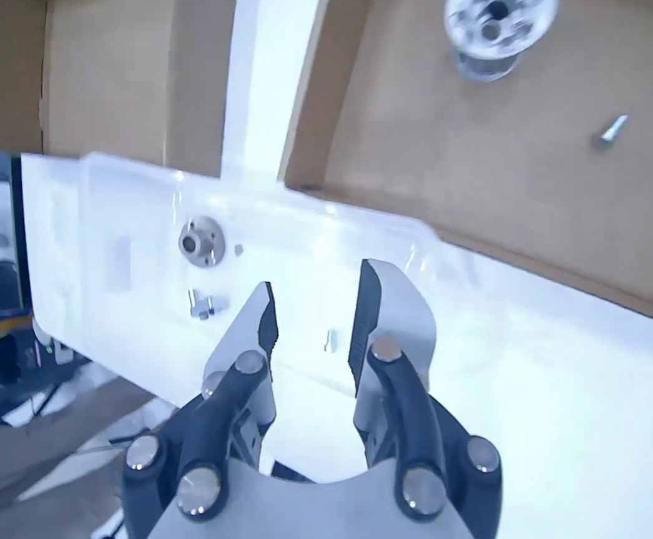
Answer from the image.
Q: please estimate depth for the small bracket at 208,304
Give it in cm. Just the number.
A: 33.9
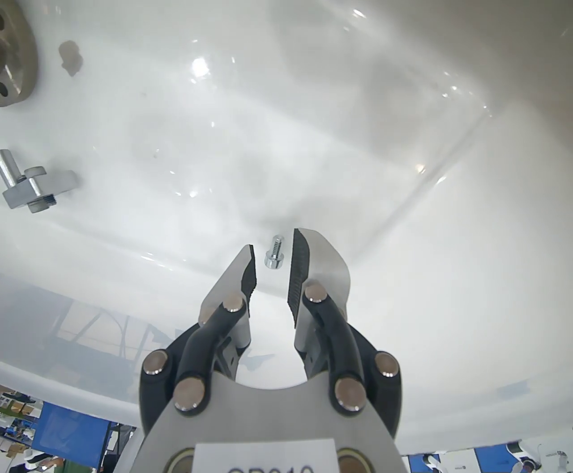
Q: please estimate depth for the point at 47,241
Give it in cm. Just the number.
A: 16.8
